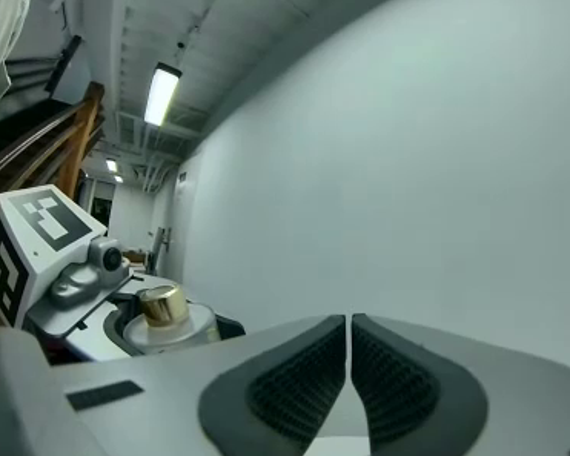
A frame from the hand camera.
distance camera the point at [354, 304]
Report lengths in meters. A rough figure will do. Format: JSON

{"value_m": 0.63}

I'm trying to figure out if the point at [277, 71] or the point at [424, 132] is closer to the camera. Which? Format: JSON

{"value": "point at [424, 132]"}

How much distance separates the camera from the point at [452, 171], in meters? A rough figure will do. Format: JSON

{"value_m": 0.42}

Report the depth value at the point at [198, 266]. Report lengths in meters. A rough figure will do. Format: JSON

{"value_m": 1.92}

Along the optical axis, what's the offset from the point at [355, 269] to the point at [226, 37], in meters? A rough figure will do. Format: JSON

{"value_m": 0.82}

